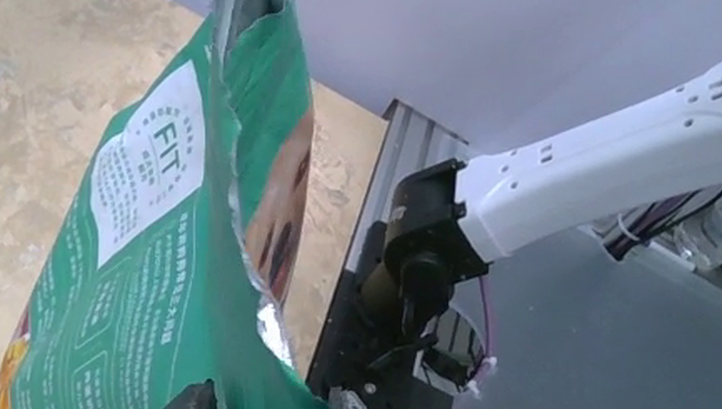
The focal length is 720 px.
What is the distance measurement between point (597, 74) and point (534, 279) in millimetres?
219

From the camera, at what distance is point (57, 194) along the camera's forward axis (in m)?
0.55

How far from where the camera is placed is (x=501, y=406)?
61.8 centimetres

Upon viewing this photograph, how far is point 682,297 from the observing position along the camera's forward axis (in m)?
0.85

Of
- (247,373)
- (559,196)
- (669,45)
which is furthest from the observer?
(669,45)

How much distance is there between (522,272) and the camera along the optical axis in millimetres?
747

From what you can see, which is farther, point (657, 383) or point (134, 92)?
point (657, 383)

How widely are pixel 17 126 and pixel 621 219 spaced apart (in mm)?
641

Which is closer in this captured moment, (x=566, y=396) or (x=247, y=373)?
(x=247, y=373)

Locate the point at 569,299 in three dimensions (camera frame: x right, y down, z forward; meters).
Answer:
(0.216, 0.100, 0.756)

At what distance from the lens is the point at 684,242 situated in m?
0.92

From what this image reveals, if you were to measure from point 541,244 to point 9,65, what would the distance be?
0.56 meters

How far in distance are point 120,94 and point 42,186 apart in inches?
5.37

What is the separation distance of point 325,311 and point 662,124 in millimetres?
295

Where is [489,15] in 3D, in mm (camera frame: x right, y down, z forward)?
(127, -186, 751)

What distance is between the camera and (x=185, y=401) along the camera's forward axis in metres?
0.13

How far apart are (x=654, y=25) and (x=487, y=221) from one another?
13.61 inches

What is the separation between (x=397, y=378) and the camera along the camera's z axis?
1.889 feet

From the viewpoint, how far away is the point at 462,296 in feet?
2.23

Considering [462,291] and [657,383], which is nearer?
[462,291]

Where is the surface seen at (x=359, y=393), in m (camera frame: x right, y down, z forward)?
(-0.002, 0.149, 0.556)

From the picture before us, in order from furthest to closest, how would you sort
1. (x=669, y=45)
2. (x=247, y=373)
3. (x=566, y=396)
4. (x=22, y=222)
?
(x=669, y=45)
(x=566, y=396)
(x=22, y=222)
(x=247, y=373)

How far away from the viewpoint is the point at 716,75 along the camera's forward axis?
450mm
